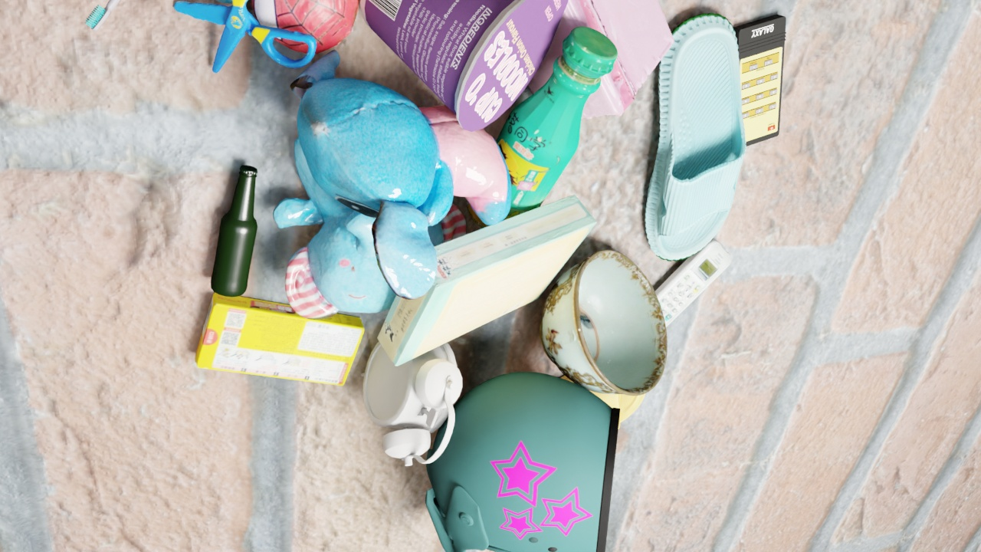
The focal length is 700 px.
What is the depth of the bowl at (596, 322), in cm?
78.4
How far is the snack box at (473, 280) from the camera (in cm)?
67.2
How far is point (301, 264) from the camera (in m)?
0.584
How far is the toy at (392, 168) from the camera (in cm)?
57.1
